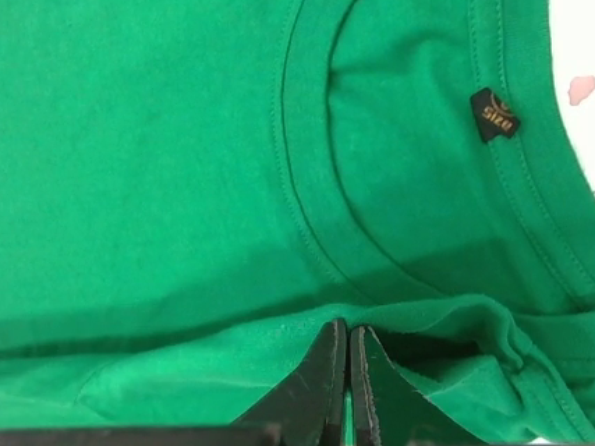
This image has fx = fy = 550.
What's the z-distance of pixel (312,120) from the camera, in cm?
Approximately 22.1 centimeters.
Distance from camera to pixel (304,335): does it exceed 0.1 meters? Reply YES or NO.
YES
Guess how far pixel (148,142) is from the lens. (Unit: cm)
It's 26.2 centimeters away.
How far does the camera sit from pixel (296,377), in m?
0.100 meters.
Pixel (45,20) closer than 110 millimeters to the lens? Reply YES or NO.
NO
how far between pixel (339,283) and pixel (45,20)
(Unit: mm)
It comes to 182 millimeters.
